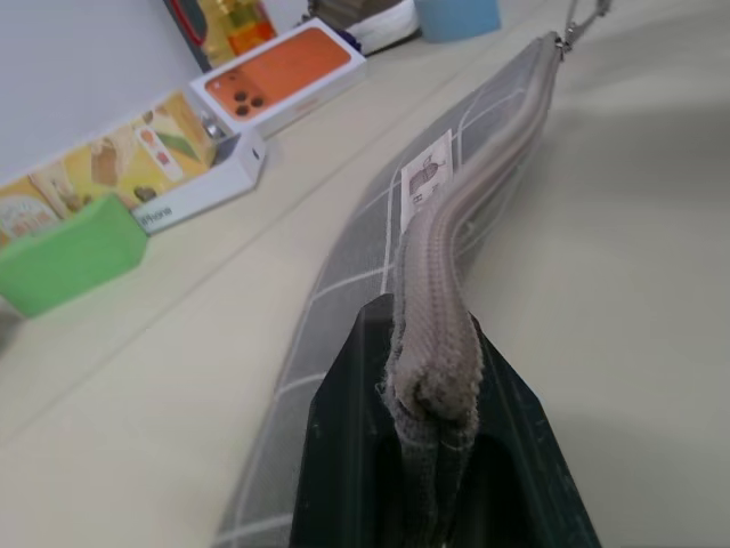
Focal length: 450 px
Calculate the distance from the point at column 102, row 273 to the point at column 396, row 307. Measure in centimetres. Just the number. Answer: 34.8
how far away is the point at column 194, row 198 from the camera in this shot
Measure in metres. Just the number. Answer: 0.381
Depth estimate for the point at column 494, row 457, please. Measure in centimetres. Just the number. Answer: 5.8
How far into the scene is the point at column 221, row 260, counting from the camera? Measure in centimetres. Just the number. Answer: 29.9
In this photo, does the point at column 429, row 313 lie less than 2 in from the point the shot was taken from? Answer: No
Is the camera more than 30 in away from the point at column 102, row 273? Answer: No
